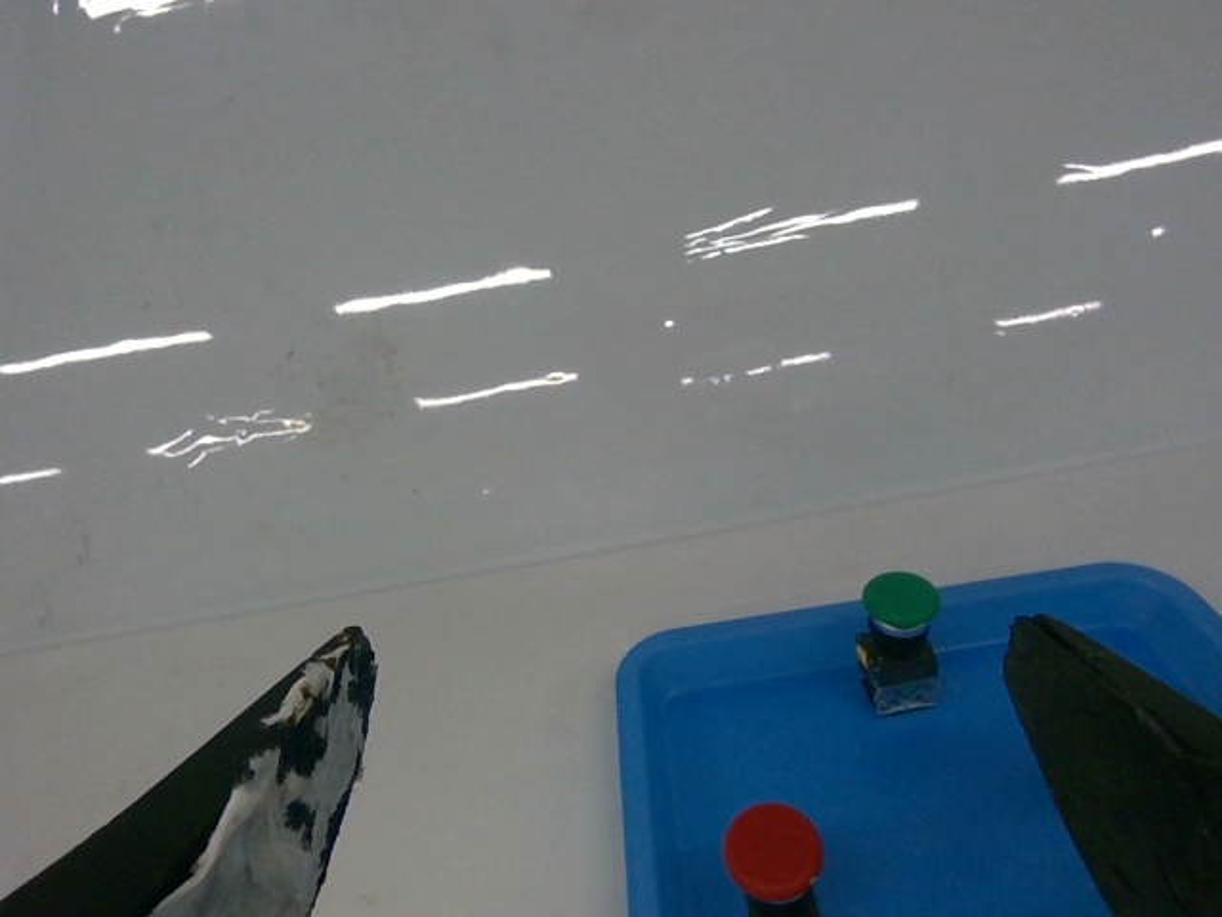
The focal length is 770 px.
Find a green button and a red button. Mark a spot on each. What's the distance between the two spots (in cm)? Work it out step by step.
Green button: at (902, 600), depth ≈ 39.0 cm
Red button: at (774, 845), depth ≈ 29.6 cm
Difference in the image plane ≈ 11.5 cm
Depth difference = 39.0 - 29.6 = 9.4 cm
Total distance = √(difference in the image plane² + depth difference²) = √(11.5² + 9.4²) = 14.9 cm
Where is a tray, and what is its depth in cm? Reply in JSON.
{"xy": [745, 711], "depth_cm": 43.8}
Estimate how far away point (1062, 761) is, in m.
0.09
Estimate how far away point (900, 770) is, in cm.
39.2
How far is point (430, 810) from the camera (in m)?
0.42
